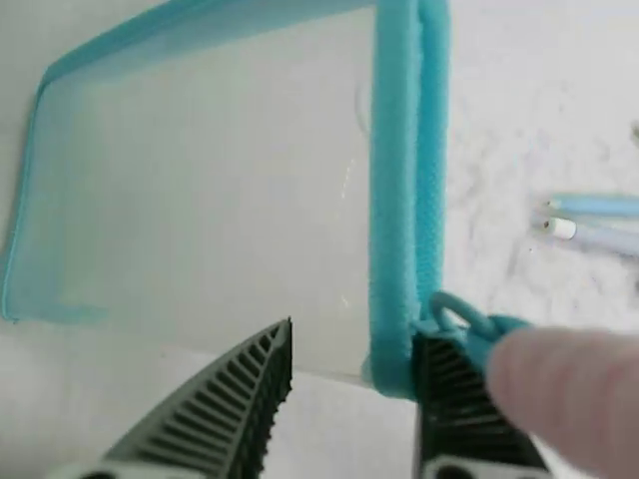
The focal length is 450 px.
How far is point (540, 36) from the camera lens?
0.257 metres

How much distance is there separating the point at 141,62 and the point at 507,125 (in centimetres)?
19.6

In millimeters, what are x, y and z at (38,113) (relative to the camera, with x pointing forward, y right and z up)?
(237, -147, 67)

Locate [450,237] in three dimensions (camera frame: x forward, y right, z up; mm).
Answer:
(249, 72, 3)

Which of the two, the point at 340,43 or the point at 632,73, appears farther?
the point at 632,73

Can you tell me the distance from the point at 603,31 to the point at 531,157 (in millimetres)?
87

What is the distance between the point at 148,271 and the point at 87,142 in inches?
2.89

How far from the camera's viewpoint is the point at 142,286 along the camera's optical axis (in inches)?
9.15

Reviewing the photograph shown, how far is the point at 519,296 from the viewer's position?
24.9cm

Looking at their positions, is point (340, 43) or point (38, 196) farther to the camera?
point (38, 196)

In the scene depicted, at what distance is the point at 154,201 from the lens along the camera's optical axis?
0.228m

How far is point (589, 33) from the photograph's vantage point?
0.259m

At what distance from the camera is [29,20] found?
23.8cm

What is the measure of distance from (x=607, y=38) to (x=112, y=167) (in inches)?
11.19

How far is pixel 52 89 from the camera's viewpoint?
0.237m

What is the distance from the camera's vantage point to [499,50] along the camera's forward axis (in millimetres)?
255
